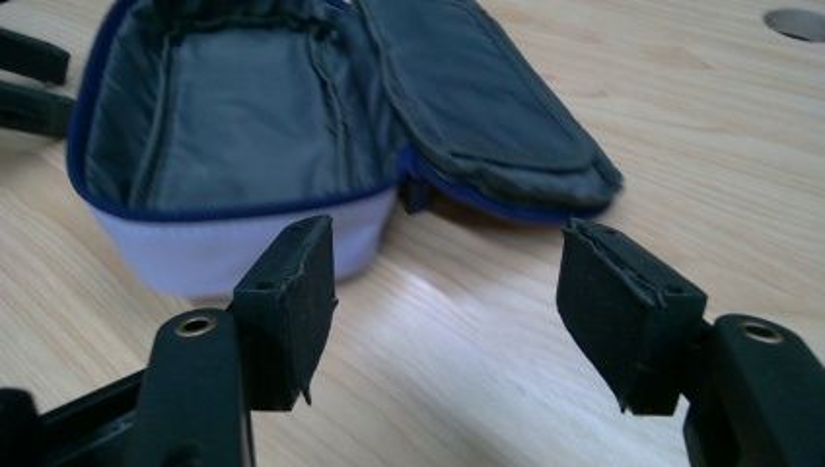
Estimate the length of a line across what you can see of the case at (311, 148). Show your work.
True size: about 21.7 cm
Edge pixels: (69, 148), (600, 148)
Apparent size = 600 - 69 = 531 px
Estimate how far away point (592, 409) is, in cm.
14.0
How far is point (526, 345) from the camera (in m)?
0.15
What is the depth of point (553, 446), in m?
0.13
